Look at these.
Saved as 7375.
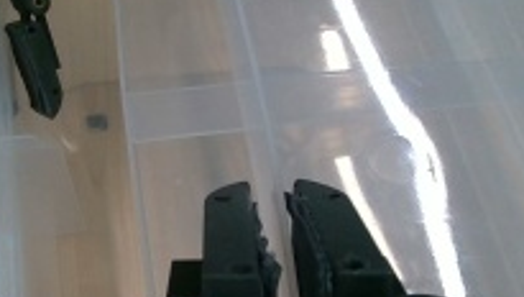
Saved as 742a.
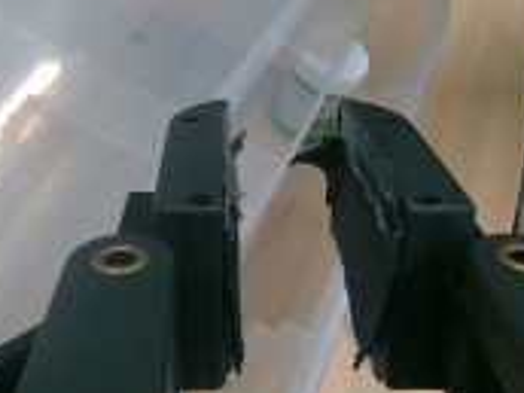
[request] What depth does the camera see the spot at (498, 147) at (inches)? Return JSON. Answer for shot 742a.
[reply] {"estimate_in": 16.7}
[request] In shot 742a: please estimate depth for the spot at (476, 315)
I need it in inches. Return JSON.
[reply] {"estimate_in": 2.9}
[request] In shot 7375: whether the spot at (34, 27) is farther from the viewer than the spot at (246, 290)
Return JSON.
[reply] {"estimate": true}
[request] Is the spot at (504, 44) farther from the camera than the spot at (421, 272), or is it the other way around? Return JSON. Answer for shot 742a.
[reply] {"estimate": "spot at (504, 44)"}
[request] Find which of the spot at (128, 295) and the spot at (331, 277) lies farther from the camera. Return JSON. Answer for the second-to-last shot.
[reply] {"estimate": "spot at (128, 295)"}
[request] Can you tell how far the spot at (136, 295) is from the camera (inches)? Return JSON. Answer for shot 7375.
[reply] {"estimate_in": 10.8}
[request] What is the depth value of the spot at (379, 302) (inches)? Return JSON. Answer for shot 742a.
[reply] {"estimate_in": 3.3}
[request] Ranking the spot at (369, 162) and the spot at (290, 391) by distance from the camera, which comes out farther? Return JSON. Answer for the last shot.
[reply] {"estimate": "spot at (290, 391)"}
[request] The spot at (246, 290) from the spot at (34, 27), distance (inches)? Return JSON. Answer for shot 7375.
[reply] {"estimate_in": 7.3}
